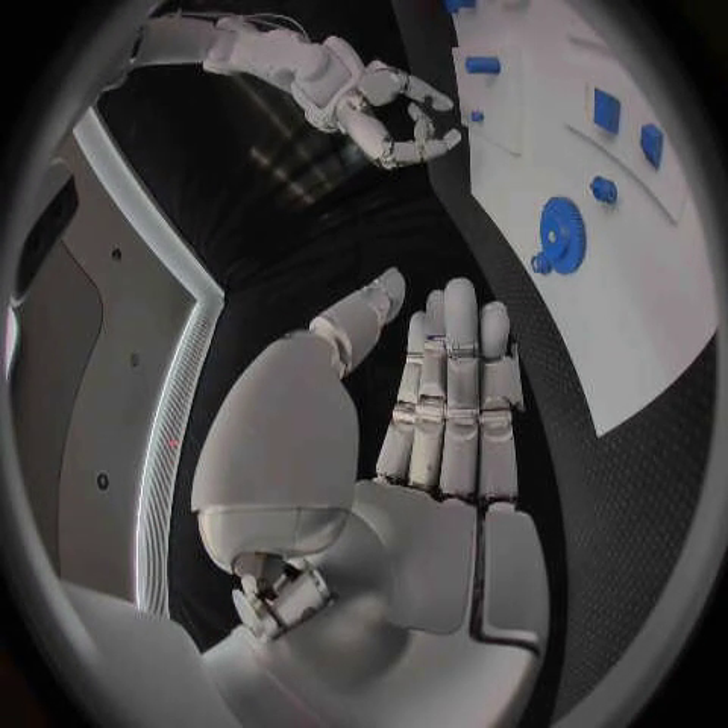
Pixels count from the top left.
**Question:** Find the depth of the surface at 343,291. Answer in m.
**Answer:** 1.044 metres

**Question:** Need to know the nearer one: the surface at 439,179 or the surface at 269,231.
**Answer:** the surface at 439,179

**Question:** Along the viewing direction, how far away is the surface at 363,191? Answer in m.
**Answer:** 1.114 metres

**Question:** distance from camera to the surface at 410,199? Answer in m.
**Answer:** 1.085 metres

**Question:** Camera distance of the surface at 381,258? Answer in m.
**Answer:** 1.021 metres

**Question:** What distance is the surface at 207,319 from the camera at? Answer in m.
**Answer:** 1.491 metres

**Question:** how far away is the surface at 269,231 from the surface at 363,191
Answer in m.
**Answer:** 0.702 metres

